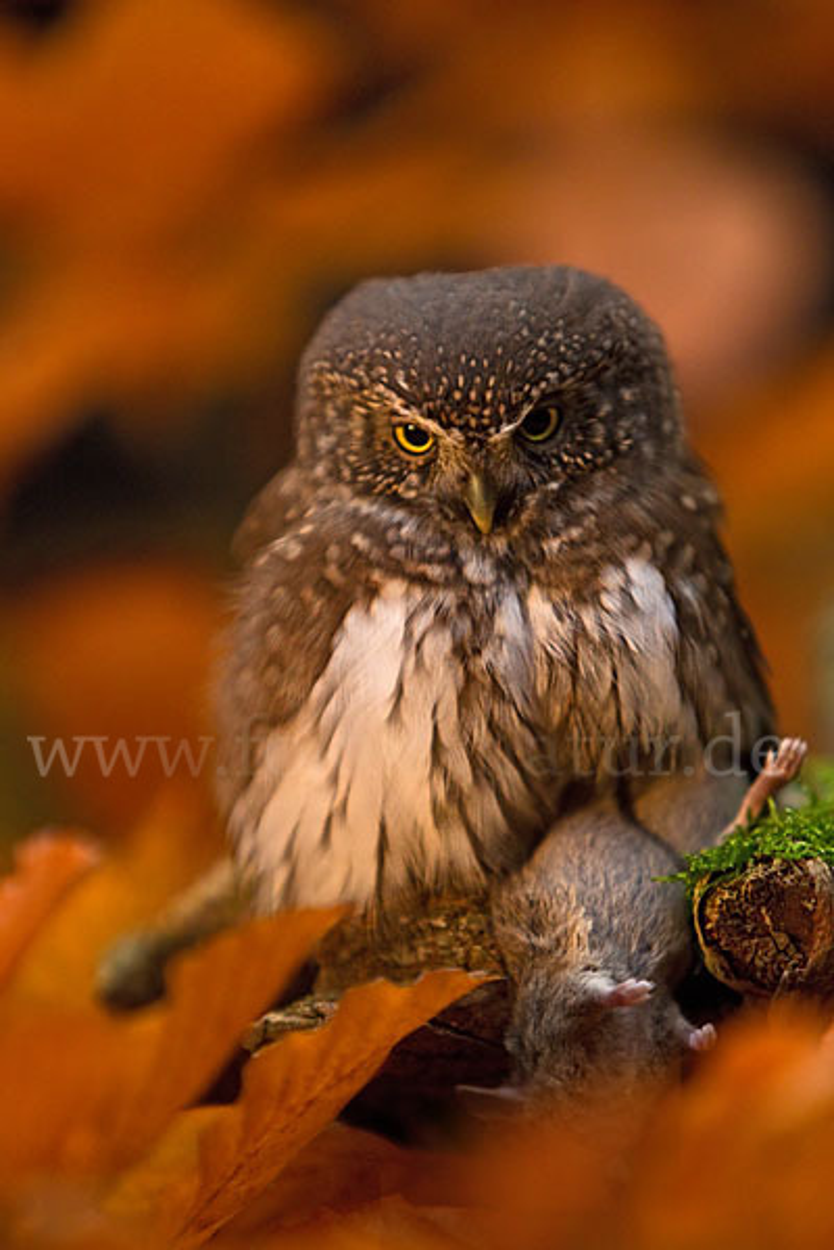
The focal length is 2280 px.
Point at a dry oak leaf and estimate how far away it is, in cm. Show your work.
Position in the image: (276, 1109)
Endpoints: (126, 1217), (455, 971)
Span in pixels = √((455 - 126)² + (1217 - 971)²) = 411 px
Physical span ≈ 7.1 cm
Depth = focal length × physical span / span in pixels = 2280 × 7.1 / 411 = 39.4 cm
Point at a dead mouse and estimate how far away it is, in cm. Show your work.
Position in the image: (601, 953)
Endpoints: (538, 1098), (785, 740)
Span in pixels = √((785 - 538)² + (1098 - 740)²) = 435 px
Physical span ≈ 8.9 cm
Depth = focal length × physical span / span in pixels = 2280 × 8.9 / 435 = 46.6 cm
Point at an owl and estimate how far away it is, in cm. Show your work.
Position in the image: (482, 598)
Endpoints: (401, 905), (563, 267)
Span in pixels = √((563 - 401)² + (905 - 267)²) = 658 px
Physical span ≈ 15.1 cm
Depth = focal length × physical span / span in pixels = 2280 × 15.1 / 658 = 52.3 cm
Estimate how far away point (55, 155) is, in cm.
67.9
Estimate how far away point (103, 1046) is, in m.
0.383
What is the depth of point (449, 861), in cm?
51.8
